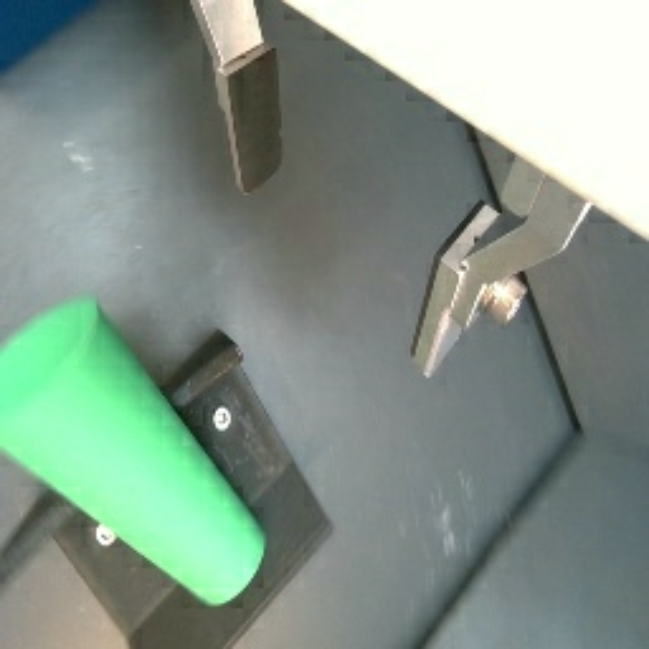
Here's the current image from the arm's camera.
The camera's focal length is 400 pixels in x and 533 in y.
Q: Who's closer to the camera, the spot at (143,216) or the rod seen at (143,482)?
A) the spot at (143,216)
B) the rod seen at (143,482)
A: B) the rod seen at (143,482)
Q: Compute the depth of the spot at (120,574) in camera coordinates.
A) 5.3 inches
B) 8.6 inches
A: B) 8.6 inches
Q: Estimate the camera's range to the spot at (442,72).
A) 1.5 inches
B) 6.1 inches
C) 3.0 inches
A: C) 3.0 inches
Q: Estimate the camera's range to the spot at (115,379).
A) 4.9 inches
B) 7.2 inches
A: A) 4.9 inches
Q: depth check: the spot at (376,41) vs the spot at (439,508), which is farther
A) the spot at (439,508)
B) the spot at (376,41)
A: A) the spot at (439,508)
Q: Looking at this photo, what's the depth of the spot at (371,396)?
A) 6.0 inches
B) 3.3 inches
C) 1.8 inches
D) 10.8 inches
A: D) 10.8 inches
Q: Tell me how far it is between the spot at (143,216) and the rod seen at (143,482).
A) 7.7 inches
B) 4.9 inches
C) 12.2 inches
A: B) 4.9 inches
